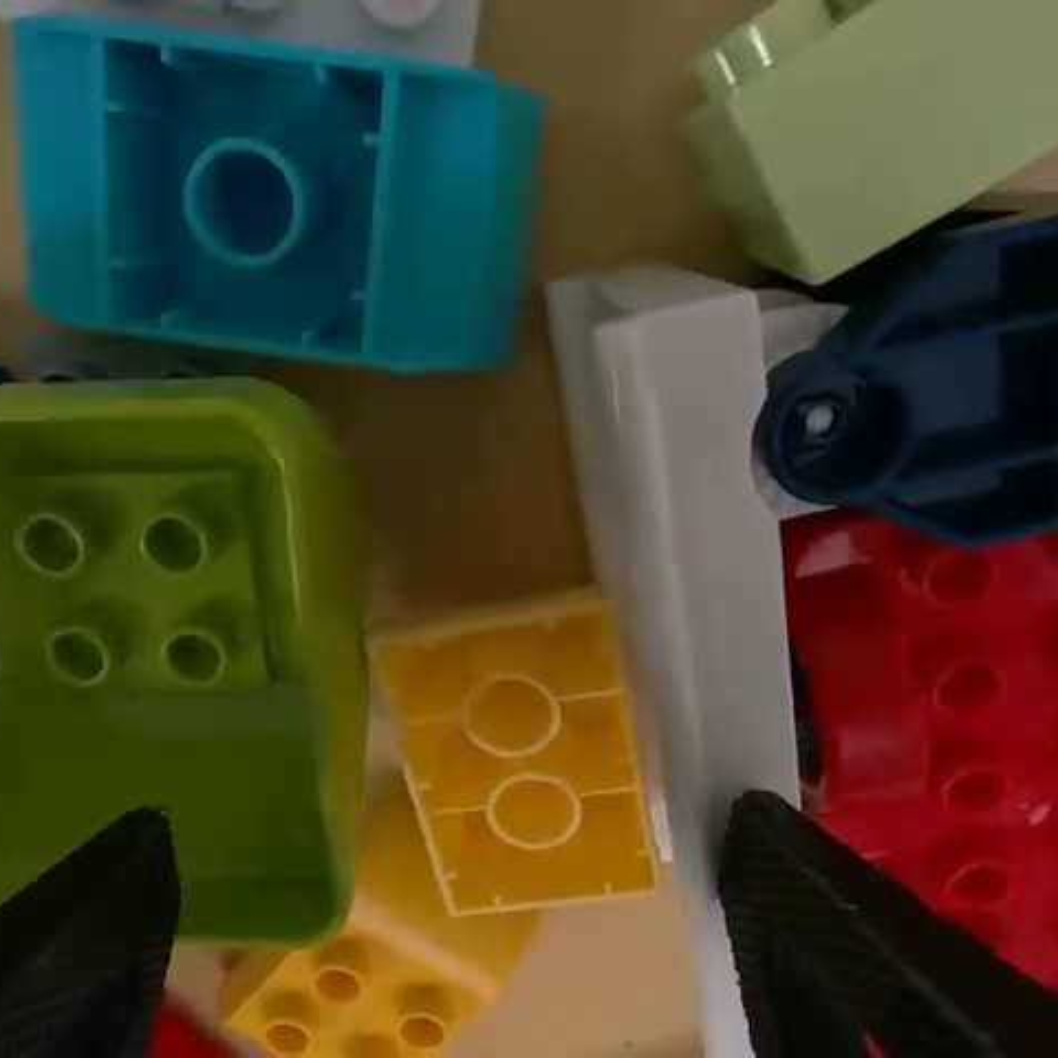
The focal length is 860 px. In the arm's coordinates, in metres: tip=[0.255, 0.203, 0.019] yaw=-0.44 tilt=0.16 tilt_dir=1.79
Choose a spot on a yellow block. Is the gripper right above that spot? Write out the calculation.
Yellow block: at (510, 704)
Where the gripper would land: (463, 749)
Gap right in the image ≈ 0.006 m
Gap up in the image ≈ 0.007 m
Image right, in the arm's axes = (cos(yaw), sin(yaw)) = (cos(-0.44), sin(-0.44)) = (0.905, -0.426)
Image up, in the arm's axes = (-sin(yaw), cos(yaw)) = (0.426, 0.905)
Move = gap right × image right + gap up × image up = 0.006 × (0.905, -0.426) + 0.007 × (0.426, 0.905) = (0.008, 0.004) m
Target = tip + move = (0.255, 0.203) + (0.008, 0.004) = (0.263, 0.207) m
Distance to move = √(0.008² + 0.004²) = 0.009 m
Lined up (within 0.02 m)? 0.009 < 0.02, so yes
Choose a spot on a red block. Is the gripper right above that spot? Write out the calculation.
Red block: at (966, 671)
Where the gripper would land: (463, 749)
Gap right in the image ≈ 0.062 m
Gap up in the image ≈ 0.013 m
Image right, in the arm's axes = (cos(yaw), sin(yaw)) = (cos(-0.44), sin(-0.44)) = (0.905, -0.426)
Image up, in the arm's axes = (-sin(yaw), cos(yaw)) = (0.426, 0.905)
Move = gap right × image right + gap up × image up = 0.062 × (0.905, -0.426) + 0.013 × (0.426, 0.905) = (0.062, -0.015) m
Target = tip + move = (0.255, 0.203) + (0.062, -0.015) = (0.317, 0.188) m
Distance to move = √(0.062² + (-0.015)²) = 0.064 m
Lined up (within 0.02 m)? 0.064 ≥ 0.02, so no
